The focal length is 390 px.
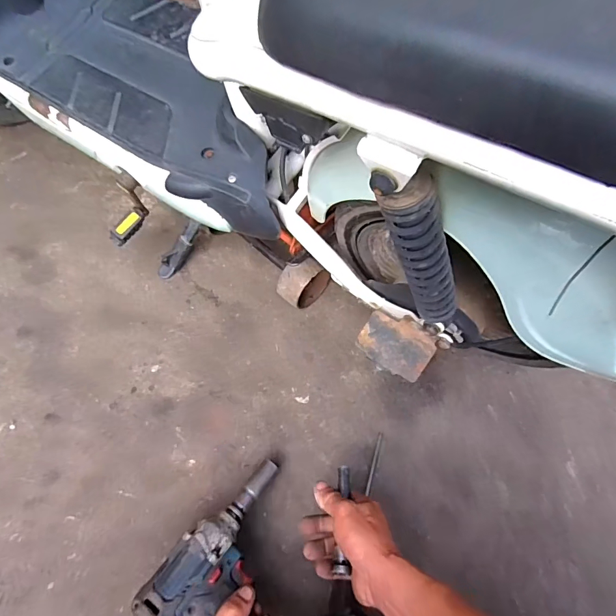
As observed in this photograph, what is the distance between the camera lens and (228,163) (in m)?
0.471

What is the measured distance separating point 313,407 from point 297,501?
0.134 meters

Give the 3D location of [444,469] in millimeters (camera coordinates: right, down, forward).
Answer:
(201, 238, 582)

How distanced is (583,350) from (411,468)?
0.309m

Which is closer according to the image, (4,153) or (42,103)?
(42,103)

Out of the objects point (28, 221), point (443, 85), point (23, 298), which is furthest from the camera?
point (28, 221)

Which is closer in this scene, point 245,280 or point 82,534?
point 82,534

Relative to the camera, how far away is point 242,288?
73.6cm

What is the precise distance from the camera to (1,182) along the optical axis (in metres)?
0.865

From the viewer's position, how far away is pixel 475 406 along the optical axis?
0.637m

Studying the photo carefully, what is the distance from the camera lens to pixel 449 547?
0.528 meters

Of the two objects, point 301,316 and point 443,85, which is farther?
point 301,316

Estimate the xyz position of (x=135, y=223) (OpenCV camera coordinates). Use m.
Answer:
(-0.275, -0.136, 0.631)

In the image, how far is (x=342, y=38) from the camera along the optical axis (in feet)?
0.680

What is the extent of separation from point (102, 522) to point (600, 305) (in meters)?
0.618

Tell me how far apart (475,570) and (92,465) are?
1.774ft

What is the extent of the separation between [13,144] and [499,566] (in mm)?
1255

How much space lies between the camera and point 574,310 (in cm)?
31.8

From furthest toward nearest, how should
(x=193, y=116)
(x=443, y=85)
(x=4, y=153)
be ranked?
(x=4, y=153) → (x=193, y=116) → (x=443, y=85)

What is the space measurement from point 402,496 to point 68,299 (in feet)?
2.127

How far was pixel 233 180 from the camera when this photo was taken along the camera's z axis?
18.27 inches

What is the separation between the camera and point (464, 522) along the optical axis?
0.543 metres

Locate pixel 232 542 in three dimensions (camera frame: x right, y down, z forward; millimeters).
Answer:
(-88, 272, 459)
